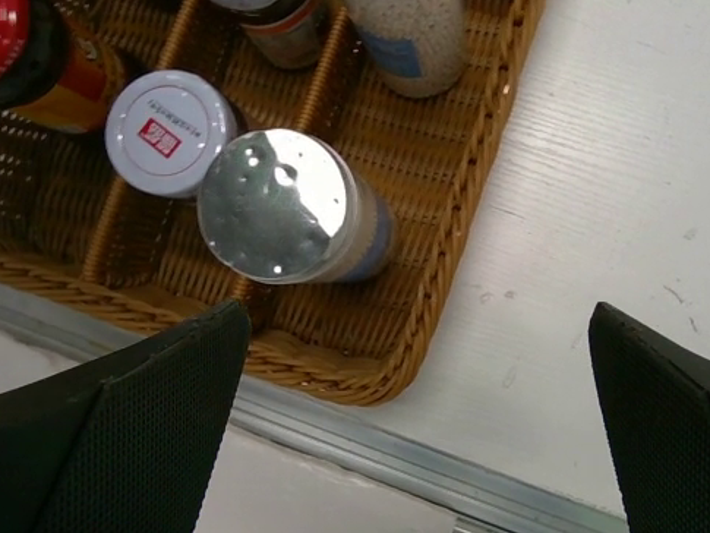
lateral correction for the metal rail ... 2.4 in to the right
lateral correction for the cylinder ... 2.1 in to the left
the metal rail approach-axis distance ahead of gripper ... 0.8 in
